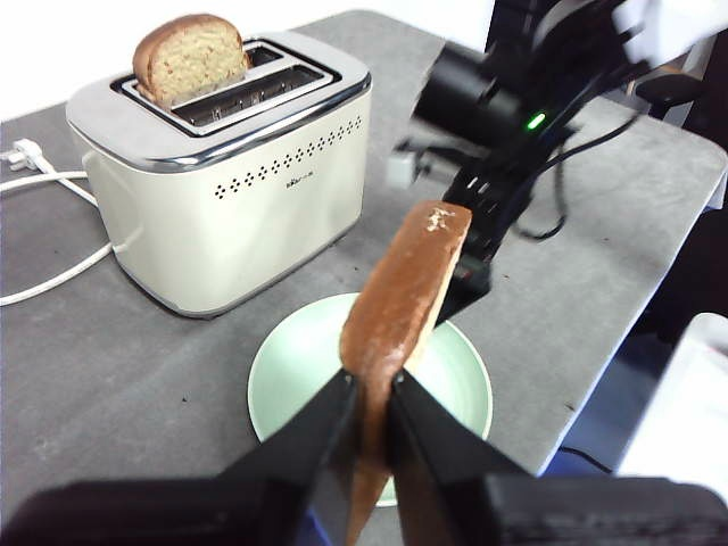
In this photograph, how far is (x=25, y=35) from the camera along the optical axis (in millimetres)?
664

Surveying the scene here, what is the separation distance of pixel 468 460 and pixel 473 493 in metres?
0.022

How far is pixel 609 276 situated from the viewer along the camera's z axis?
578mm

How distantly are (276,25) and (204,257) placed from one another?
72.7cm

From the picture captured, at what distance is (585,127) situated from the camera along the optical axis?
0.817 meters

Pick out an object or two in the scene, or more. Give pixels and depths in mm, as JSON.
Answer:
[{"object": "bread", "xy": [398, 300], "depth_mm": 126}]

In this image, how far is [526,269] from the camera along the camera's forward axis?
0.575 meters

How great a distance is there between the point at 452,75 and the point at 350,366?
0.282 meters

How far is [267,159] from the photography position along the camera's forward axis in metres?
0.409

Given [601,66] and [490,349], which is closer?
[601,66]

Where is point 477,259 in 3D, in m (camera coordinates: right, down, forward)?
(0.076, -0.010, 0.374)

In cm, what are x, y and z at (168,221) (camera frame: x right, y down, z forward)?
(-15.4, -4.0, 39.1)

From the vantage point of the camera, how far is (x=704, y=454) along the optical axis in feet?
1.384

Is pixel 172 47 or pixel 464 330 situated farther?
pixel 464 330

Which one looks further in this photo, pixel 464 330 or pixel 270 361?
pixel 464 330

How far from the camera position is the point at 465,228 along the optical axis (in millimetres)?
155

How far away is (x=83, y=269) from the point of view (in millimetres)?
515

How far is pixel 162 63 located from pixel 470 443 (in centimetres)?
42.1
